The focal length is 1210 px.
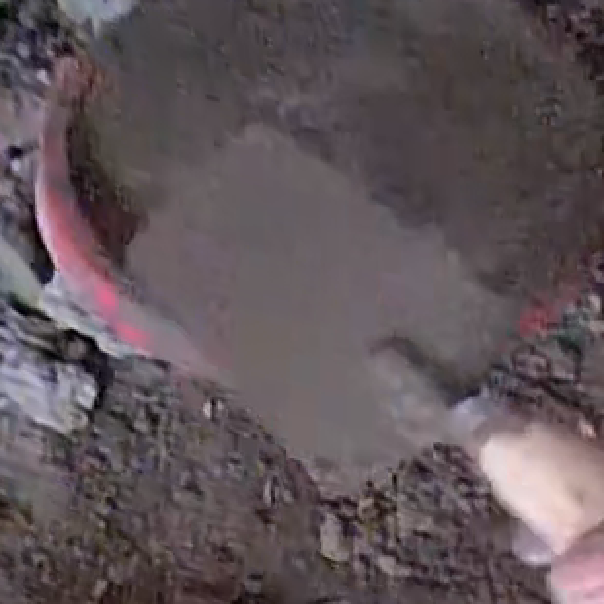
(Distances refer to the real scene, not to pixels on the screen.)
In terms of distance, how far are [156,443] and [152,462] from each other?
1.1cm

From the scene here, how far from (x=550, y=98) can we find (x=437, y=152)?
81mm

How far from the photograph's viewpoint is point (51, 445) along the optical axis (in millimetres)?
609

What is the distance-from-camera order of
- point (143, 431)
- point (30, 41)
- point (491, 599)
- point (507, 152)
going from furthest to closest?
1. point (30, 41)
2. point (507, 152)
3. point (143, 431)
4. point (491, 599)

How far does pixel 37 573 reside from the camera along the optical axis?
579mm

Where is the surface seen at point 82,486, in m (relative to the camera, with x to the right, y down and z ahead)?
(-0.110, 0.092, 0.601)

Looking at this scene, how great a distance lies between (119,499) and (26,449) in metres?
0.056

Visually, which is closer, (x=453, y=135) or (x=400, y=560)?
(x=400, y=560)

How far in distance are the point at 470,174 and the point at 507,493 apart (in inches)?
12.42

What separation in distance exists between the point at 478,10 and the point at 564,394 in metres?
0.237

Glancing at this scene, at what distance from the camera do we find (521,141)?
2.225 feet

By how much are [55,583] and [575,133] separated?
0.374 meters

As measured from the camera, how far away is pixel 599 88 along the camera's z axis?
27.66 inches

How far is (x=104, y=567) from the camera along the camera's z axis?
1.891 feet

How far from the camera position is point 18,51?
750 millimetres

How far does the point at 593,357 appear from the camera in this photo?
0.634 metres

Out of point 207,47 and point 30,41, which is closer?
point 207,47

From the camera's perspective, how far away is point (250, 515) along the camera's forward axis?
58.0cm

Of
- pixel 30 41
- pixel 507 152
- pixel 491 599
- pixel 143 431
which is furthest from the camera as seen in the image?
pixel 30 41

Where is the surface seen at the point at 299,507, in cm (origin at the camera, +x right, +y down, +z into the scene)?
(-0.1, 9.9, 57.7)

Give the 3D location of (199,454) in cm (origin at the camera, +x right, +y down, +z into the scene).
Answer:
(-5.1, 7.6, 60.1)

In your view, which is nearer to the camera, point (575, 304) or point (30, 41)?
point (575, 304)

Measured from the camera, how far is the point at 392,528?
0.569 metres
